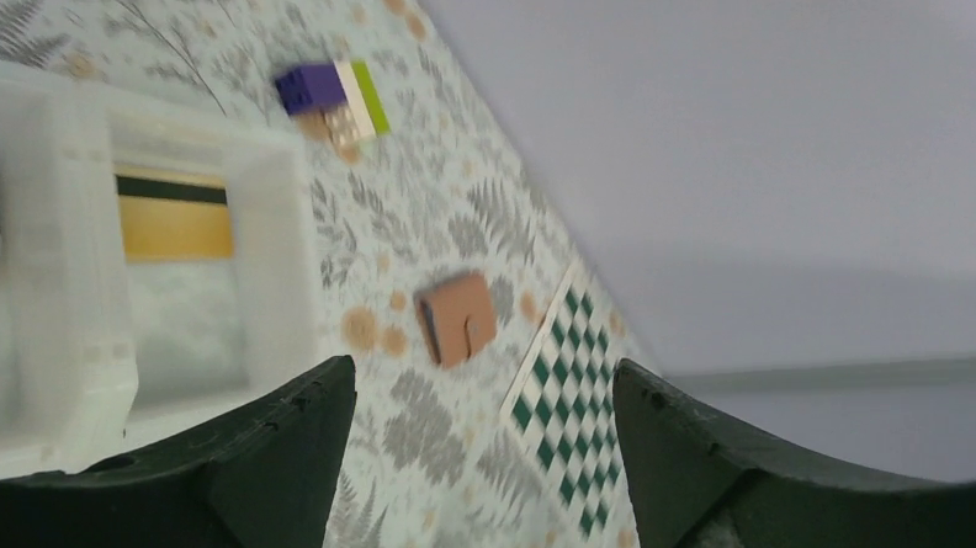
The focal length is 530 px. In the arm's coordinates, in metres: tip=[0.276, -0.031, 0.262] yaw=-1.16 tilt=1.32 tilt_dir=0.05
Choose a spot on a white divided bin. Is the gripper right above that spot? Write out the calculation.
White divided bin: pixel (48, 350)
Going straight down, the gripper lands at: (110, 402)
Error right in the picture ~ -0.044 m
Error up in the picture ~ 0.018 m
Picture right, in the arm's axes = (cos(yaw), sin(yaw)) = (cos(-1.16), sin(-1.16)) = (0.399, -0.917)
Picture up, in the arm's axes = (-sin(yaw), cos(yaw)) = (0.917, 0.399)
Move = error right * picture right + error up * picture up = -0.044 * (0.399, -0.917) + 0.018 * (0.917, 0.399) = (-0.001, 0.048) m
Goal = tip + move = (0.276, -0.031) + (-0.001, 0.048) = (0.275, 0.017) m
Length of the move = sqrt((-0.001)**2 + 0.048**2) = 0.048 m
Lined up (within 0.02 m)? 0.048 >= 0.02, so no
